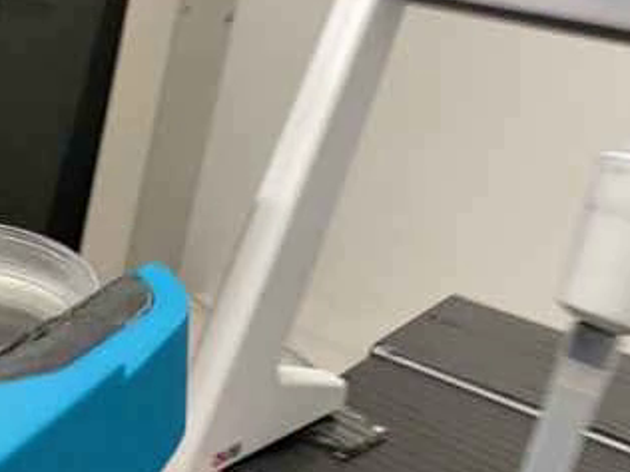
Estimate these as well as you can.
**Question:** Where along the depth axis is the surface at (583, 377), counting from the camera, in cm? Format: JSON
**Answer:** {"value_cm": 31.4}

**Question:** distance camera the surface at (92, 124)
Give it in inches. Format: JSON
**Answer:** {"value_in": 43.6}

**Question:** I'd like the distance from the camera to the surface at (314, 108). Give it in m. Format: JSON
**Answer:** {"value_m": 0.364}

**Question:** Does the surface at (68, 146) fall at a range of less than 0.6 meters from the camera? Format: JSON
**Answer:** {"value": false}

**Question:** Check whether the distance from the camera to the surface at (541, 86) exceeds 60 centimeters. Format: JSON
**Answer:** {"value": true}

